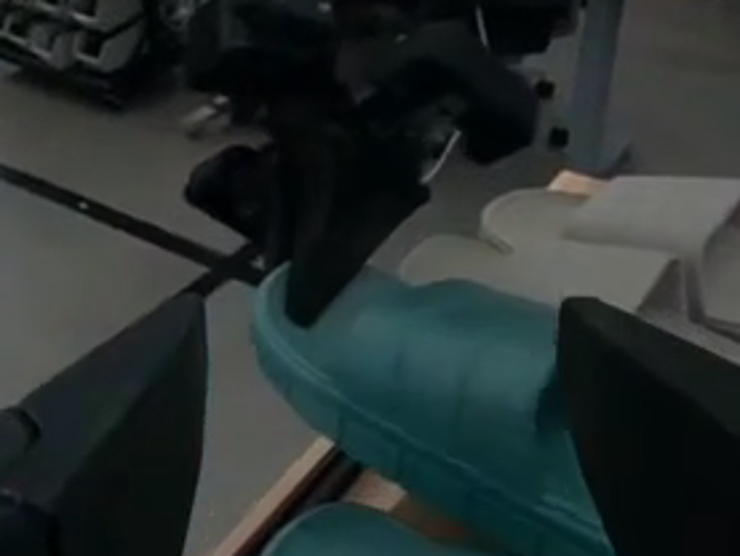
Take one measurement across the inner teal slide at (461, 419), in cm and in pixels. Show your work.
Actual size ≈ 7.9 cm
Opposite edges: (414, 494), (535, 305)
Size in the image = √((535 - 414)² + (494 - 305)²) = 224 px
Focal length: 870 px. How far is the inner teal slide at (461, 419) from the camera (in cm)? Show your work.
Depth = focal length × actual size / size in the image = 870 × 7.9 / 224 = 30.7 cm
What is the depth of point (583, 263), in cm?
42.0
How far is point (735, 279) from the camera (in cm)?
43.9
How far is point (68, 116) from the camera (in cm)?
304.2
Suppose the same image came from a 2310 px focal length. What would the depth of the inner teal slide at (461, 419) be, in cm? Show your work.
Depth = focal length × actual size / size in the image = 2310 × 7.9 / 224 = 81.5 cm
